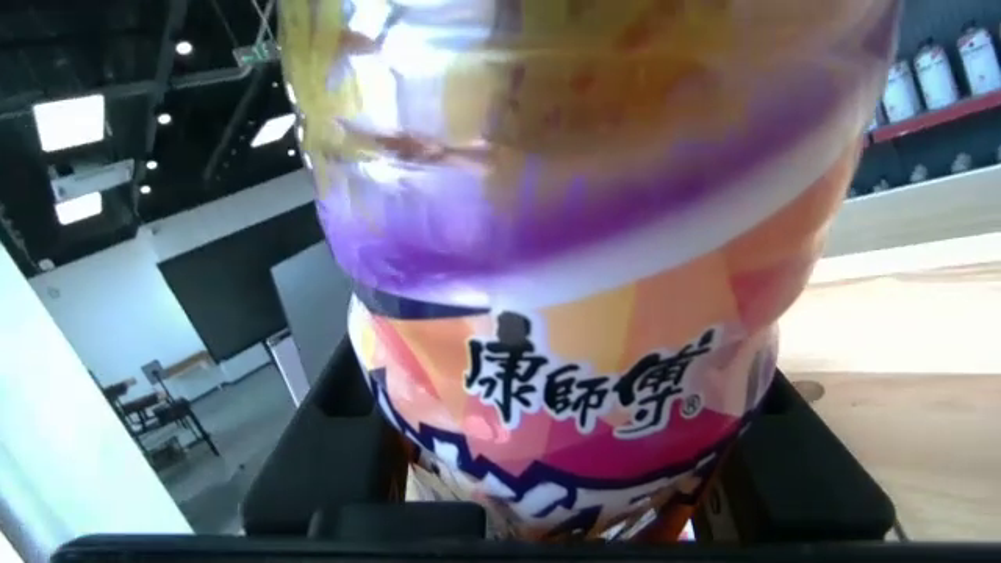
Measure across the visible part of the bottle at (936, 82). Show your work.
Physical size ≈ 18.3 cm
Endpoints: (924, 43), (945, 107)
Size in the image = sqrt((945 - 924)^2 + (107 - 43)^2) = 67 px
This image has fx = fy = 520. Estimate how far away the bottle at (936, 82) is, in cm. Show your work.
Distance = focal length * physical size / size in the image = 520 * 18.3 / 67 = 142.0 cm
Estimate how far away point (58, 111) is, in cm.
377.6
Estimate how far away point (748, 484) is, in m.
0.074
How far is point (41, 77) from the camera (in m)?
3.584
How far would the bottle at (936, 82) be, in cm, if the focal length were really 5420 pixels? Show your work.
Distance = focal length * physical size / size in the image = 5420 * 18.3 / 67 = 1480.4 cm
